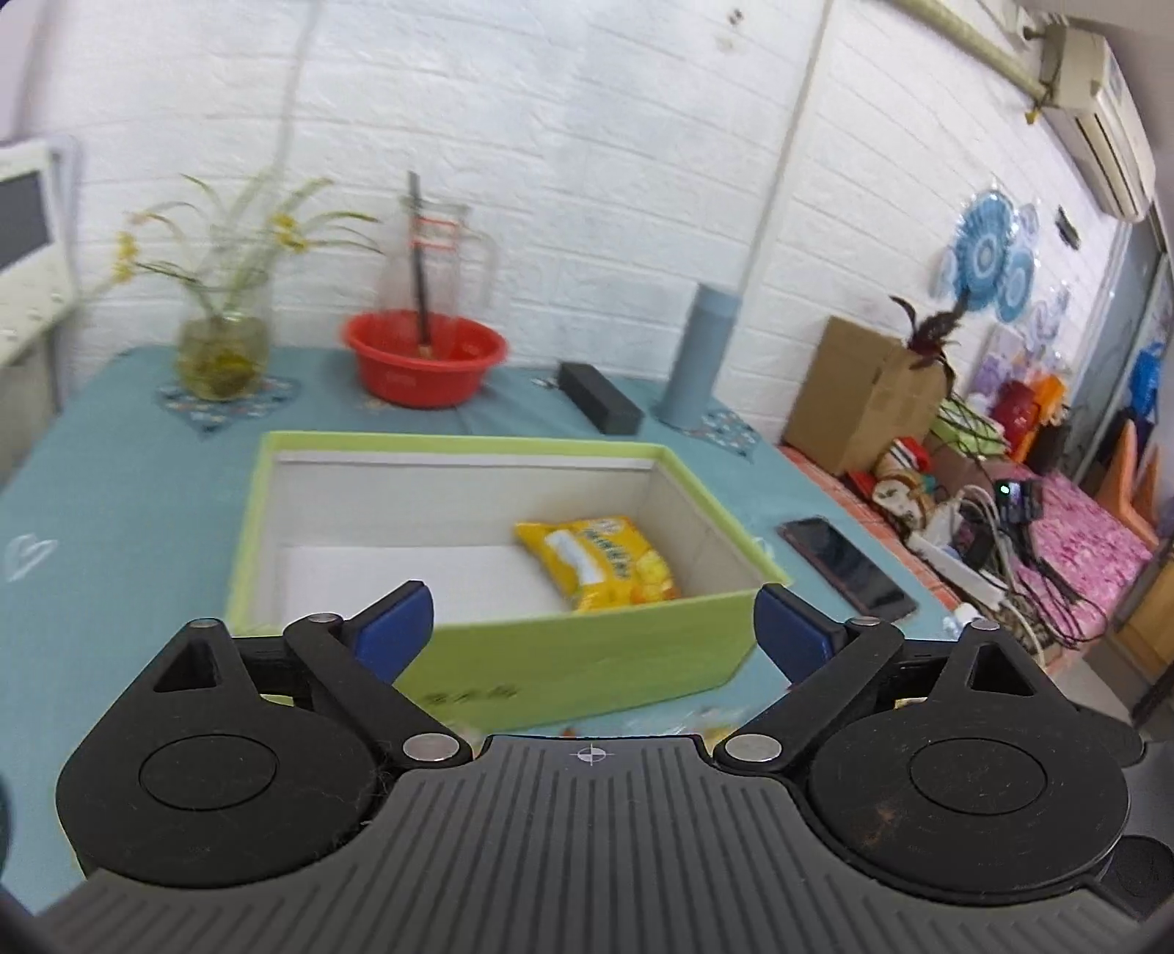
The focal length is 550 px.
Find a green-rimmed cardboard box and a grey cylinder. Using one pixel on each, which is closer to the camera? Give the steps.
Green-rimmed cardboard box: at (348, 518), depth ≈ 33.7 cm
Grey cylinder: at (682, 405), depth ≈ 68.1 cm
Compare the depths: 33.7 < 68.1
Closer to the camera: green-rimmed cardboard box
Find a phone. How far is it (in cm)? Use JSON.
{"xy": [821, 544], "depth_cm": 50.8}
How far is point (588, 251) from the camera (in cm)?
69.1
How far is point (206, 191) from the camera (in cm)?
45.3
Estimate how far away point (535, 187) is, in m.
0.618
